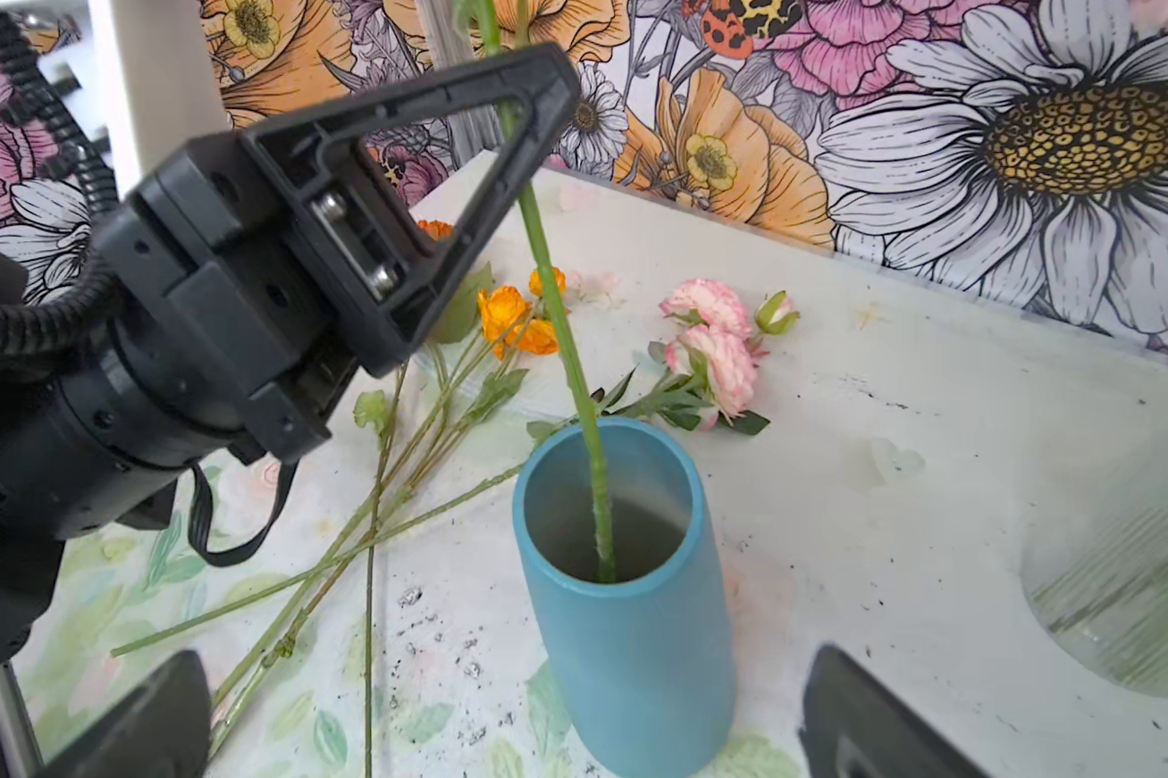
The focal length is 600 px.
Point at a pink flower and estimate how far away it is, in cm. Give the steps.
Location: (703, 297)
Edge pixels: (672, 292), (749, 317)
Size in the image = √((749 − 672)² + (317 − 292)²) = 81 px
True size ≈ 6.4 cm
Distance = focal length × true size ÷ size in the image = 600 × 6.4 ÷ 81 = 47.4 cm
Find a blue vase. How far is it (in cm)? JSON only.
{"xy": [638, 636], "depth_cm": 21.3}
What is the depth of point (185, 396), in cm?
15.7
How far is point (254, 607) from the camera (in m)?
0.466
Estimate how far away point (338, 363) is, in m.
0.156
